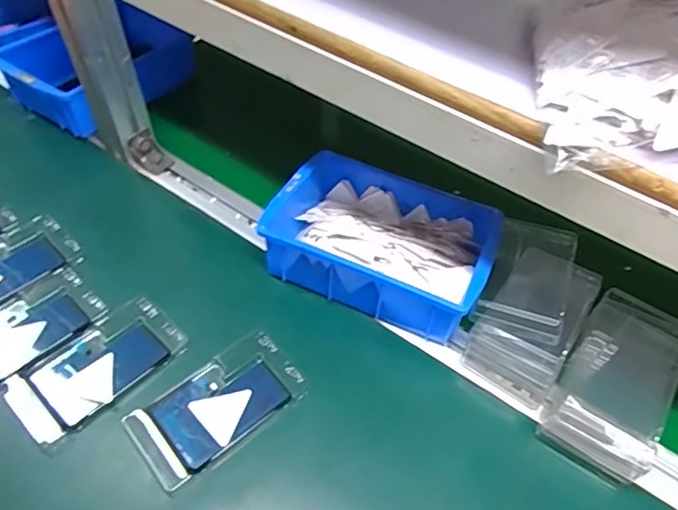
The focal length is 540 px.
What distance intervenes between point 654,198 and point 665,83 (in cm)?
6.3

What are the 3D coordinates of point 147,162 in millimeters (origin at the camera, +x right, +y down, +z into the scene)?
(-208, -101, 606)

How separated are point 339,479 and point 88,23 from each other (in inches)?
17.58

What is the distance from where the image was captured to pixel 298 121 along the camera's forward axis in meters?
1.023

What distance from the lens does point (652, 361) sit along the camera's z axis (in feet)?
1.384

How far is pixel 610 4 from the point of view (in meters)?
0.316

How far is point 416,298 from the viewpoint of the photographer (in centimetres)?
44.5

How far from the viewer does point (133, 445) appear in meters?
0.416

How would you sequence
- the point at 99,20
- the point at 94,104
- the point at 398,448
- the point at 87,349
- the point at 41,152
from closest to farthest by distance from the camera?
the point at 398,448
the point at 87,349
the point at 99,20
the point at 94,104
the point at 41,152

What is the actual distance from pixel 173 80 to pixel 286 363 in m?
0.426

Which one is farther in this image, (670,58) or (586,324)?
(586,324)

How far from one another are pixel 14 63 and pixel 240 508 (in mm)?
575

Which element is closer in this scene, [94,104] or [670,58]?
[670,58]

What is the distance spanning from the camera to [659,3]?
1.008 ft

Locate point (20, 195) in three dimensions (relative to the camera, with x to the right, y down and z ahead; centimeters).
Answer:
(-31.6, -6.0, 56.4)

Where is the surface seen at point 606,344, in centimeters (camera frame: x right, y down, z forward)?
(21.4, 7.2, 41.6)

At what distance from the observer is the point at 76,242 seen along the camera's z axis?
0.530 meters

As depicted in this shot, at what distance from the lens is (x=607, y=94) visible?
0.972 feet

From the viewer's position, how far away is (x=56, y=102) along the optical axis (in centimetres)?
58.7

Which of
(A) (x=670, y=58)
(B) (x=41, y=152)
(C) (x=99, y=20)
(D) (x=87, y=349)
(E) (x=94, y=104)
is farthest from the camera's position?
(B) (x=41, y=152)

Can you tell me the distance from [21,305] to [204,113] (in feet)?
1.591

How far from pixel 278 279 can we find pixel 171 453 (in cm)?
17.4
